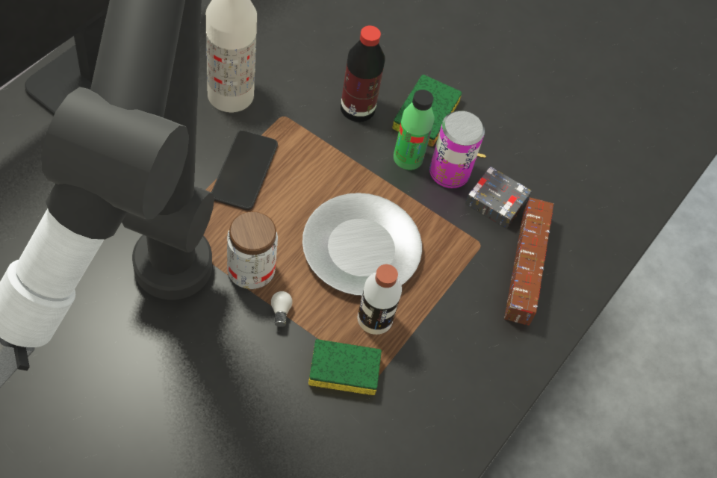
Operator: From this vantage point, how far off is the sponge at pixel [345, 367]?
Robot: 1.45 metres.
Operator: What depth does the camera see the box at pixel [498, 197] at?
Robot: 1.63 metres.
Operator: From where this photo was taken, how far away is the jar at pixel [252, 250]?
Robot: 1.44 metres.
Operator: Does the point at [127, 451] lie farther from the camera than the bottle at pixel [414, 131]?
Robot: No.
